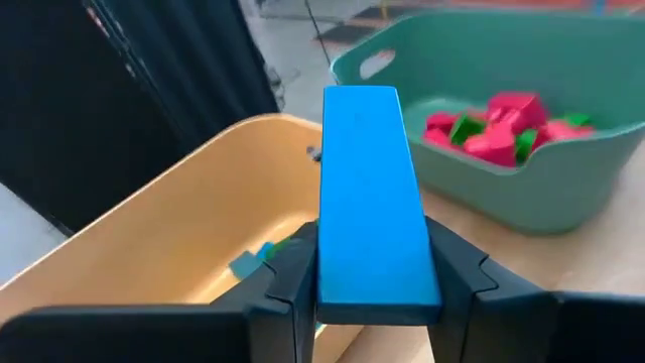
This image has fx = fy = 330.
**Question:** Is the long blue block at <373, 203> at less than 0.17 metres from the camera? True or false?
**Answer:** true

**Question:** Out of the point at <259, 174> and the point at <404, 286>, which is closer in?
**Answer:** the point at <404, 286>

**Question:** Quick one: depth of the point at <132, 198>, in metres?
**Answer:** 0.259 metres

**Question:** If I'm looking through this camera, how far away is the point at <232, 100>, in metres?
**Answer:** 1.449 metres

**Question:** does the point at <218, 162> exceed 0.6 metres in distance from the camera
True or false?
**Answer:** false

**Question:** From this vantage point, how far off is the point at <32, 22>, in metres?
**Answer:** 0.921 metres

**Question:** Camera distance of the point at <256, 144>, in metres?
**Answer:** 0.308 metres

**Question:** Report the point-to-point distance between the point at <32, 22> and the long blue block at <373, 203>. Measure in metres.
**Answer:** 1.273 metres

